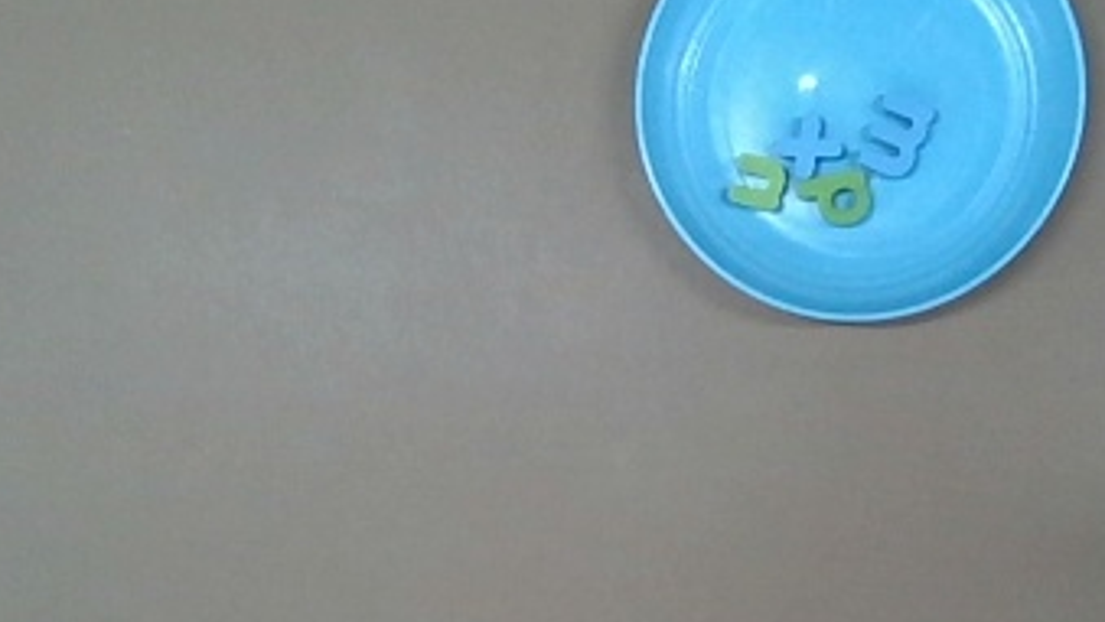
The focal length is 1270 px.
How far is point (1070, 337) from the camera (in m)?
0.586
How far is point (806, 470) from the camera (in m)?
0.602
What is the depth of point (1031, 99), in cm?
56.8
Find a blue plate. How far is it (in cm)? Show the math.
Pixel: (862, 50)
Endpoints: (637, 96), (1083, 96)
Span in pixels = 1083 - 637 = 446 px
True span ~ 19.9 cm
Distance from the camera = focal length * true span / span in pixels = 1270 * 19.9 / 446 = 56.7 cm
